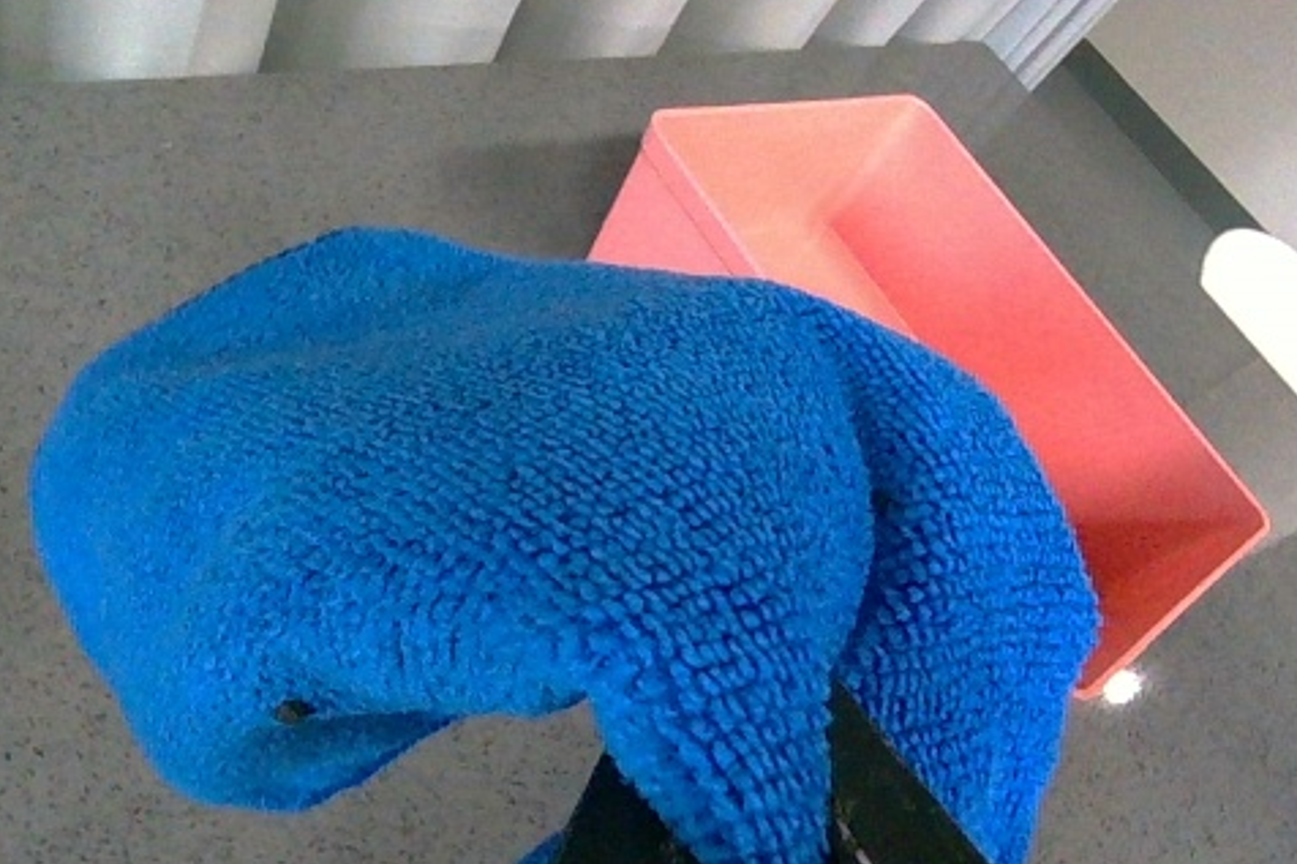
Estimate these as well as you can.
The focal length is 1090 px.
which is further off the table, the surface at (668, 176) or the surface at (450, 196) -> The surface at (668, 176)
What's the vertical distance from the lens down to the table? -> 36.7 centimeters
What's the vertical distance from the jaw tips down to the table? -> 28.8 centimeters
